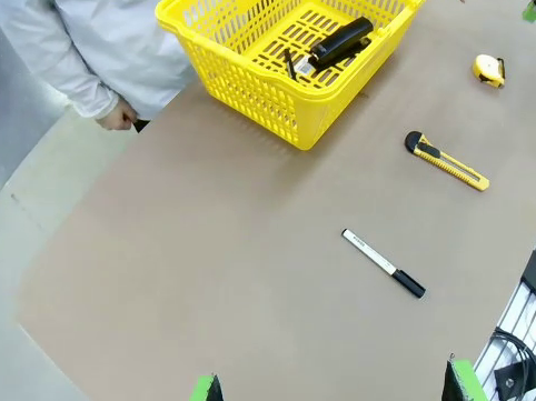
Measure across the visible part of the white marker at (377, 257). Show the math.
True size ≈ 13.7 cm
Edge pixels: (344, 230), (423, 294)
Size in pixels = √((423 − 344)² + (294 − 230)²) = 102 px
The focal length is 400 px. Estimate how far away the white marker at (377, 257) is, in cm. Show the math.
Depth = focal length × true size ÷ size in pixels = 400 × 13.7 ÷ 102 = 53.7 cm
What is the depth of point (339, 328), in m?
0.51
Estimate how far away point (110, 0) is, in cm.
50.0
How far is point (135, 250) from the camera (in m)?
0.52
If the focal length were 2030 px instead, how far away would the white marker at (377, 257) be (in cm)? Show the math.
Depth = focal length × true size ÷ size in pixels = 2030 × 13.7 ÷ 102 = 272.7 cm
